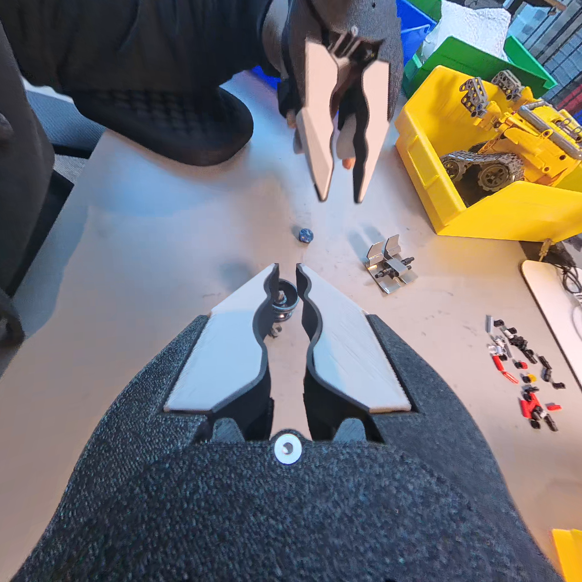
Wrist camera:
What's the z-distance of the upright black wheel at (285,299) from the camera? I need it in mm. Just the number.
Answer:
192
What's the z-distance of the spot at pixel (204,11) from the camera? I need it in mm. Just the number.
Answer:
227
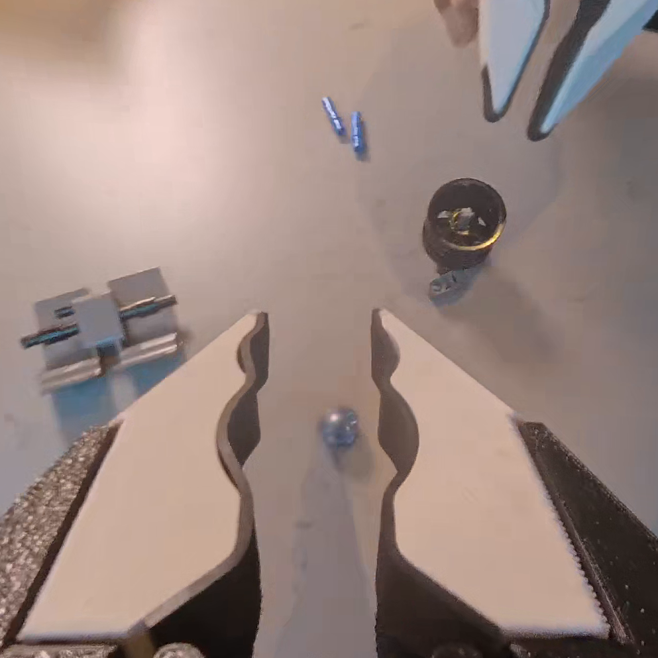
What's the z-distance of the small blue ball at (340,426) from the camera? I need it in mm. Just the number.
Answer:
204
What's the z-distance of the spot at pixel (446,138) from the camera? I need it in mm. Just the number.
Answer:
277
